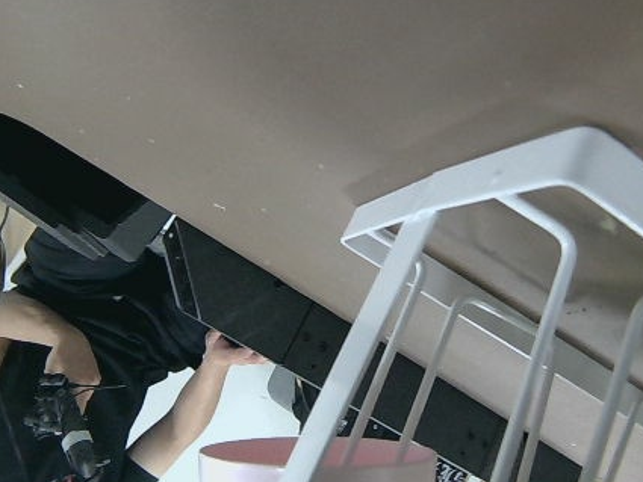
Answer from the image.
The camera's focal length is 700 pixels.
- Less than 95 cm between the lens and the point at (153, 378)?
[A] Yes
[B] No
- [B] No
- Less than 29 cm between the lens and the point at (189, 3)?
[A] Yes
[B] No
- [A] Yes
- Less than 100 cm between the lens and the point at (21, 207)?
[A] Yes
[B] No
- [A] Yes
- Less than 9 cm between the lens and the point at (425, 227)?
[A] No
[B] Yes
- [A] No
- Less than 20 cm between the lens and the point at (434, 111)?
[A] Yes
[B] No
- [A] Yes
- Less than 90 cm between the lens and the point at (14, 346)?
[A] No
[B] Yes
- [A] No
